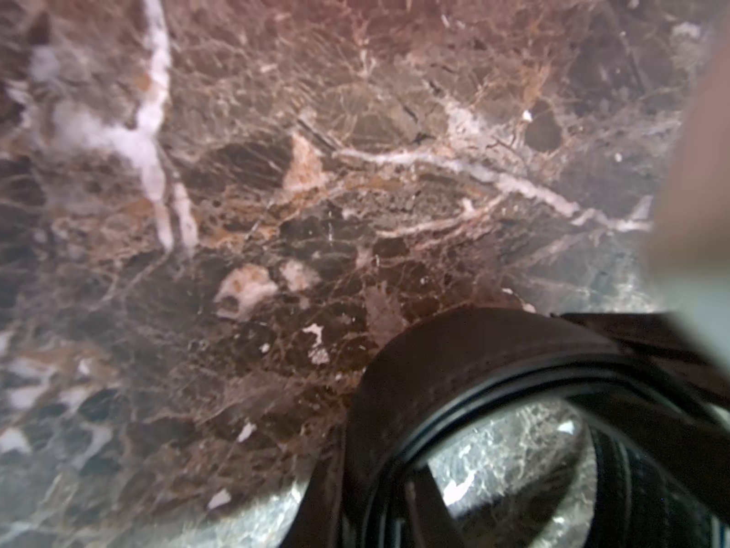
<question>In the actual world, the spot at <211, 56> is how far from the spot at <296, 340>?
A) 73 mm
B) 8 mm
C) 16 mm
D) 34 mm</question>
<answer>A</answer>
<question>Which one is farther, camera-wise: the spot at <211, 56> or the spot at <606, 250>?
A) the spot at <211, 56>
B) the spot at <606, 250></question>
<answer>B</answer>
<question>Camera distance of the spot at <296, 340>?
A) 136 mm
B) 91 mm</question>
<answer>B</answer>
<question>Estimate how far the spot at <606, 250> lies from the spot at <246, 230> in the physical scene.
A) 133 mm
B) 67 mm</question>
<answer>A</answer>
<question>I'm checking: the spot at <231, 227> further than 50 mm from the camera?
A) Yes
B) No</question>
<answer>A</answer>
